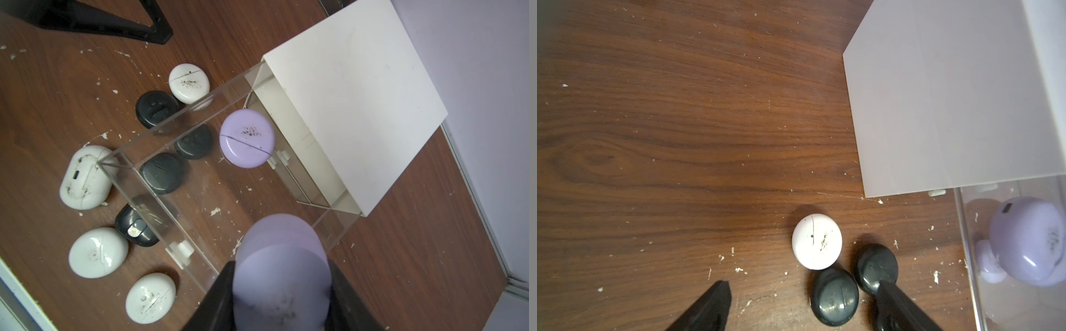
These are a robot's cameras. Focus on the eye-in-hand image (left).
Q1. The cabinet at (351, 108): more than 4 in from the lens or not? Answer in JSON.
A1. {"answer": true}

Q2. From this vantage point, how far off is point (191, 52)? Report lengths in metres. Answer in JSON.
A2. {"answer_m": 0.282}

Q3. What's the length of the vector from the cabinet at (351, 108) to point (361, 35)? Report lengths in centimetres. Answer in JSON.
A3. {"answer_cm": 8.4}

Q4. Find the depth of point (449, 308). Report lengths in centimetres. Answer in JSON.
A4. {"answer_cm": 41.5}

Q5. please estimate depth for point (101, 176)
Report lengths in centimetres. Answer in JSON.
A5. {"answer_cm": 21.3}

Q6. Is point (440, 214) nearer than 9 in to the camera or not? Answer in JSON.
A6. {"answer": false}

